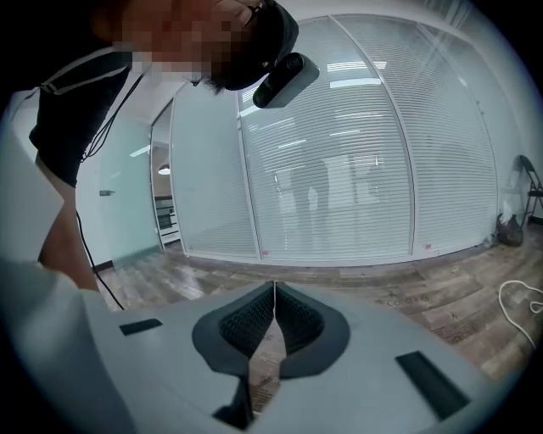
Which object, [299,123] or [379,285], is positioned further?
[299,123]

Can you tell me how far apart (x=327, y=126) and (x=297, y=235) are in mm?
707

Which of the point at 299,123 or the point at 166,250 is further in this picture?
the point at 166,250

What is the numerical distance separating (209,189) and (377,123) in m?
1.32

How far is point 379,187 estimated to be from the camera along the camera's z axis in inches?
23.69

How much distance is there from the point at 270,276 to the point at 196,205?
965 millimetres

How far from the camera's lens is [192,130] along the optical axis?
1.04 metres

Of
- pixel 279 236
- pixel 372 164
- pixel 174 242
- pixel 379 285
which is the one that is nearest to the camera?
pixel 379 285

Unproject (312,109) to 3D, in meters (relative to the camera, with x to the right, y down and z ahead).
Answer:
(0.240, -0.678, 0.653)

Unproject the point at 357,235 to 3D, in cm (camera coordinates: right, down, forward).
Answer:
(49.7, 10.9, 68.6)

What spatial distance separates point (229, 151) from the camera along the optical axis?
909mm

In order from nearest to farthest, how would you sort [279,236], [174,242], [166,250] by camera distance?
1. [279,236]
2. [166,250]
3. [174,242]

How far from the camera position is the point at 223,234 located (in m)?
1.06

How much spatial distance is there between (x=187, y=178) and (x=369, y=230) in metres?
1.62

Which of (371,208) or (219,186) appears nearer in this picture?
(371,208)

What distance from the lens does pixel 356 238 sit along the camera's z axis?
0.69 m

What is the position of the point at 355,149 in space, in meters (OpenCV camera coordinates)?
(0.467, -0.388, 0.615)

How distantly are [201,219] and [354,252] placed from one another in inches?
50.78

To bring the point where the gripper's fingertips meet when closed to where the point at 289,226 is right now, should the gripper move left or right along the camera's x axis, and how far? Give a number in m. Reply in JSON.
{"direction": "right", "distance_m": 0.106}

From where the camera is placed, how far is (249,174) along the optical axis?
0.88 metres

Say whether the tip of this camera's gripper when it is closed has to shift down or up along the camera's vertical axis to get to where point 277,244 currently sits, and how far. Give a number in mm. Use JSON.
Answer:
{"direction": "down", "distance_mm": 140}

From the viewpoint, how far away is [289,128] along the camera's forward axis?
2.382ft

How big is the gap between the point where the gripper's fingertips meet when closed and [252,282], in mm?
708

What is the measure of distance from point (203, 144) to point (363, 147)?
4.159ft

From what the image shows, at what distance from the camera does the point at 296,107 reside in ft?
2.24

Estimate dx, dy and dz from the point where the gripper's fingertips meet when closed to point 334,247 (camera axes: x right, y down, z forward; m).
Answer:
(0.382, 0.141, 0.640)

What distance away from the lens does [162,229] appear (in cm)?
189.5
